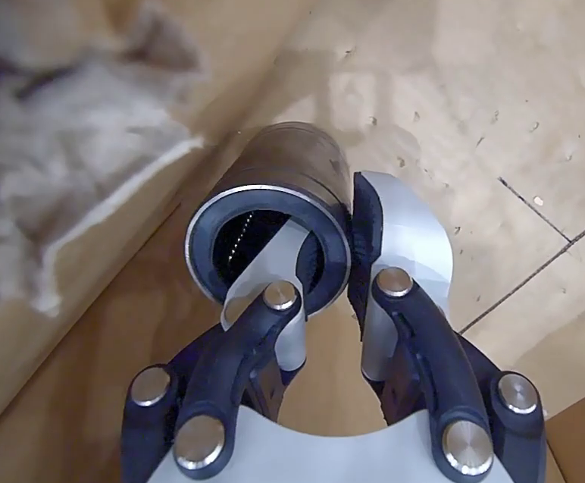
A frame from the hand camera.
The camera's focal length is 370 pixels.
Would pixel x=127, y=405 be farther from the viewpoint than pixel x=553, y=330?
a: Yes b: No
b
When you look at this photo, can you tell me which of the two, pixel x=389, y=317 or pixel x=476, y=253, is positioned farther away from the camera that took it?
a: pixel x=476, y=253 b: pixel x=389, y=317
a
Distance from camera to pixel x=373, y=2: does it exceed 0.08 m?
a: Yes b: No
a
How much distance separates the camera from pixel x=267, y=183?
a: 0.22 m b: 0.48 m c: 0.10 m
c
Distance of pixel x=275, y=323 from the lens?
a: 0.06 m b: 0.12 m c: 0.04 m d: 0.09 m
d
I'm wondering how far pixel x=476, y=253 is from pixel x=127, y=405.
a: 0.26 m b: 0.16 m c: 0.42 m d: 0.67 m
b
